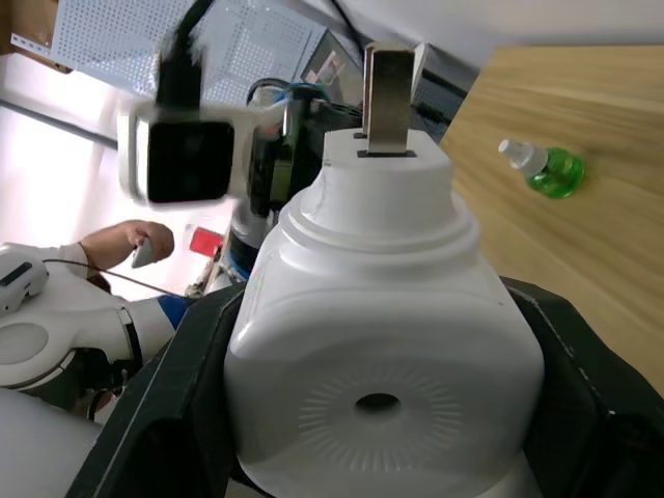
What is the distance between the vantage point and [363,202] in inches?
2.56

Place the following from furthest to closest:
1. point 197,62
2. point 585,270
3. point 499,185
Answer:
point 499,185, point 585,270, point 197,62

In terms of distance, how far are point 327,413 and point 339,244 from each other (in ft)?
0.100

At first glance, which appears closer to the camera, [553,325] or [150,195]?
[553,325]

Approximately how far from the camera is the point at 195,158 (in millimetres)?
189

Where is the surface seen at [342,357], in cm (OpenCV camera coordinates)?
(0.2, 1.8, 6.5)

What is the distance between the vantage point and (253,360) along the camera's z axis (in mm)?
65

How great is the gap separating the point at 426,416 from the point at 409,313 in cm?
2.2

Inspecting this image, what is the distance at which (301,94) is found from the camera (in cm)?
20.2

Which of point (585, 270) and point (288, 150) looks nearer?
point (288, 150)

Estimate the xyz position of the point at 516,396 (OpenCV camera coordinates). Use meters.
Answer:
(0.031, 0.025, 0.068)

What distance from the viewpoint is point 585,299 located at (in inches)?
12.79

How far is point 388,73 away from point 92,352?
34.6 centimetres

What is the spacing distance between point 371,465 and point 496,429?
0.024m

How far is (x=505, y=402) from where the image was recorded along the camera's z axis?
0.068m

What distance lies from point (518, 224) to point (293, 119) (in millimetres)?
317

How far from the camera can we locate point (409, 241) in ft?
0.216

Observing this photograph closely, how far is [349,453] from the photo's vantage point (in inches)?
3.02

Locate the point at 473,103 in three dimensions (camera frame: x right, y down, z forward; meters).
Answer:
(0.214, -0.220, 0.613)

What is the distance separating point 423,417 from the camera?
72 millimetres

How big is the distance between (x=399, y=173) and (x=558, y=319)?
3.9 cm

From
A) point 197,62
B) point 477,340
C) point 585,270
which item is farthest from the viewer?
point 585,270

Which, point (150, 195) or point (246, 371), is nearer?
point (246, 371)
